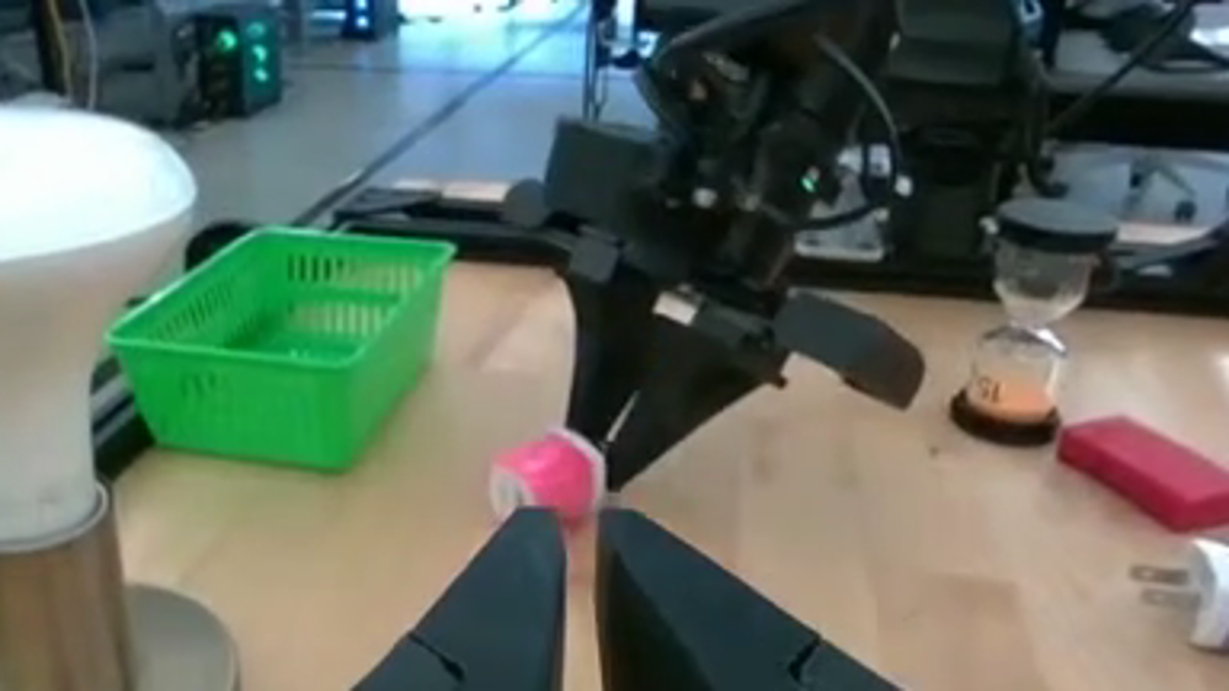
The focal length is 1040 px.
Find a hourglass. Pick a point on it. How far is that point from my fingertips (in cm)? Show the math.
Where the fingertips would meet: at (571, 545), depth ≈ 11.0 cm
Hourglass: at (1054, 238), depth ≈ 41.4 cm
Forward = object depth − fingertip depth = 41.4 − 11.0 = 30.4 cm
Right of the fingertips ≈ 22.2 cm
Down from the fingertips ≈ -7.0 cm
Straight-line distance = √(forward² + right² + down²) = √(30.4² + 22.2² + (-7.0)²) = 38.3 cm
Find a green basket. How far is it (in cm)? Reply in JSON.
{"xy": [286, 388], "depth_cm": 41.2}
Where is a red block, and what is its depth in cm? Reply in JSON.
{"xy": [1195, 497], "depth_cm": 38.2}
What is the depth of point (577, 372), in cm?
40.1
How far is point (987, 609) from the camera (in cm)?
35.0
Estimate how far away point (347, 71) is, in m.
4.666
